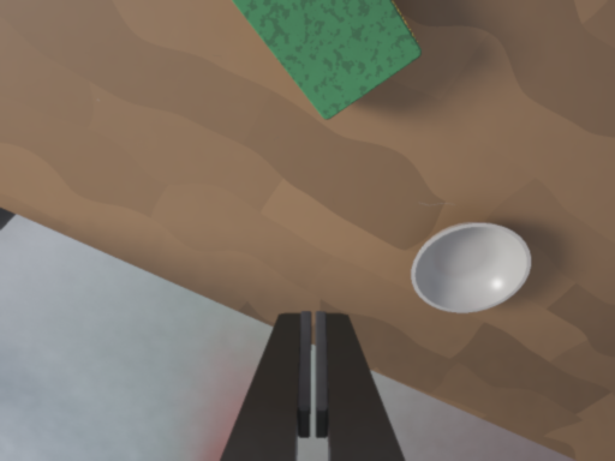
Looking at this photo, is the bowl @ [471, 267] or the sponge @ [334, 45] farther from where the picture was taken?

The bowl

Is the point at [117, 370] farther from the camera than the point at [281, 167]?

Yes

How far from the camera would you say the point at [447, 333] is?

Approx. 17.8 inches

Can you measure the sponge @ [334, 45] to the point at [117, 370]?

Approx. 56.7 inches

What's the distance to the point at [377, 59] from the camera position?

Approx. 10.8 inches

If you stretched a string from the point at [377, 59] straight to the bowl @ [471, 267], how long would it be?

Approx. 8.0 inches

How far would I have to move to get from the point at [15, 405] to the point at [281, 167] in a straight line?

Approx. 66.3 inches

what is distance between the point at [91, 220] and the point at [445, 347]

Approx. 13.3 inches

